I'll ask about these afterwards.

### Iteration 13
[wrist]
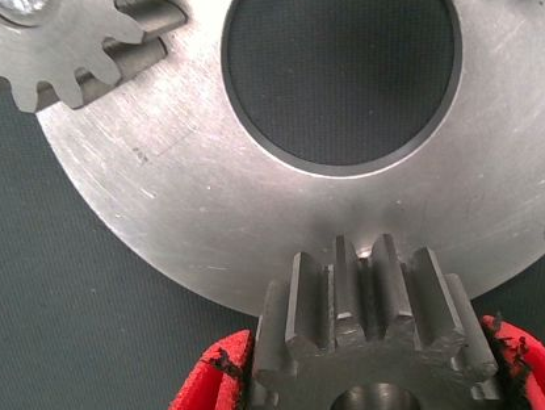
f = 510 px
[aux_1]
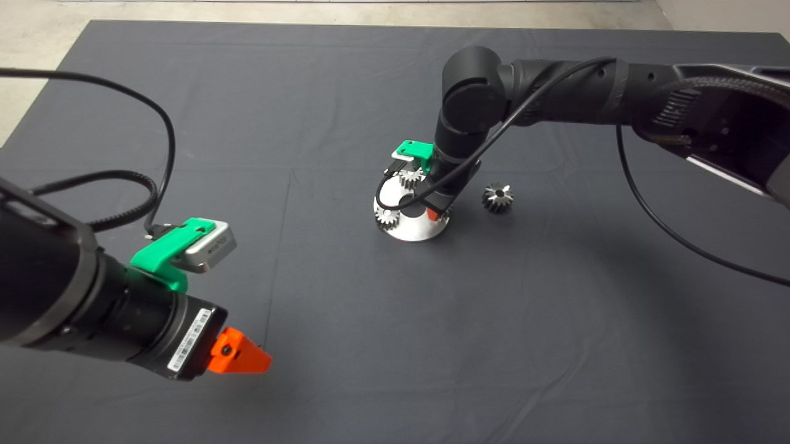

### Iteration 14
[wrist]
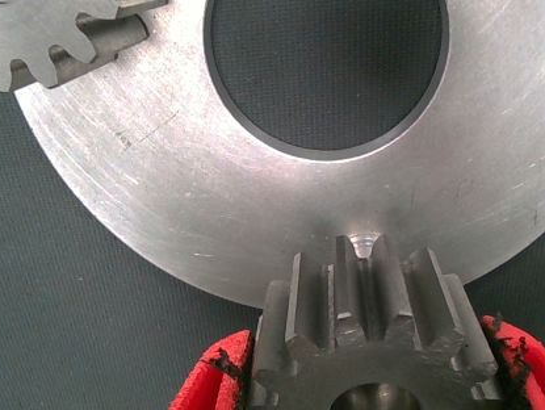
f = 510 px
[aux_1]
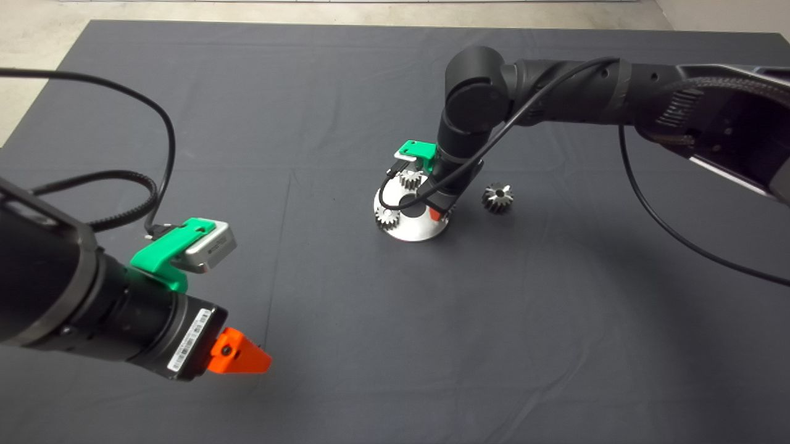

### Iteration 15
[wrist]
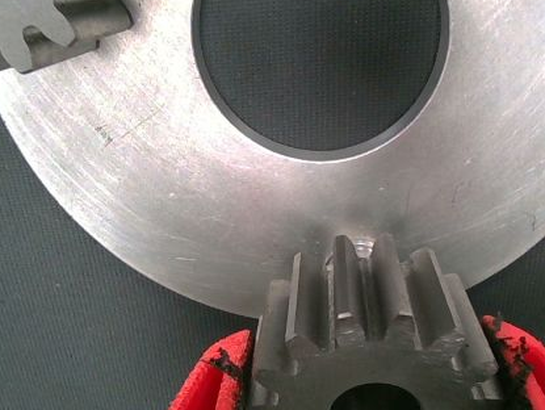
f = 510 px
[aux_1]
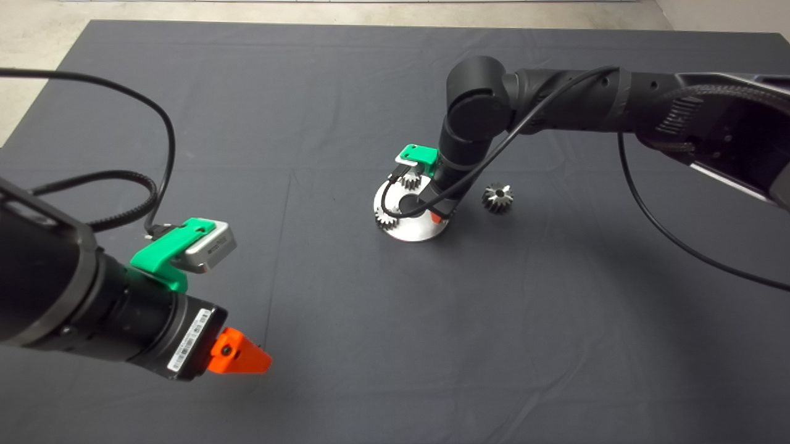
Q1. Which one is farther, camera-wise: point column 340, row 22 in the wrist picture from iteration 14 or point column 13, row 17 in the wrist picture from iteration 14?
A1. Probably point column 340, row 22 in the wrist picture from iteration 14.

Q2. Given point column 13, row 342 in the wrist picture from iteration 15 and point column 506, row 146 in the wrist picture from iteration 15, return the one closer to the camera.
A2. That's point column 506, row 146 in the wrist picture from iteration 15.

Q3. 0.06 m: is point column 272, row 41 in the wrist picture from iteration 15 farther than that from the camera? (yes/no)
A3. Yes.

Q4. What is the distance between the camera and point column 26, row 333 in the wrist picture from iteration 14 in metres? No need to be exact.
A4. Its depth is about 0.16 m.

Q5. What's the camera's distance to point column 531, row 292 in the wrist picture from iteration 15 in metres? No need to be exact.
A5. That's 0.13 m.

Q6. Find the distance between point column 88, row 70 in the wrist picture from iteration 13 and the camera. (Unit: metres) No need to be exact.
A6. I'd say 0.08 m.

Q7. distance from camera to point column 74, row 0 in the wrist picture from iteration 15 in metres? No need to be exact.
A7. About 0.08 m.

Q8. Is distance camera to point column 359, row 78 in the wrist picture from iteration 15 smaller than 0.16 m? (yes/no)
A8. Yes.

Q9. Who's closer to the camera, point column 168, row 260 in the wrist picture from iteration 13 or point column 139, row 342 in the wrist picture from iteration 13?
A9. Looks like point column 168, row 260 in the wrist picture from iteration 13.

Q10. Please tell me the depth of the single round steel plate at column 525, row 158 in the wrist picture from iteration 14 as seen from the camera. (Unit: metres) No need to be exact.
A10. Roughly 0.11 m.

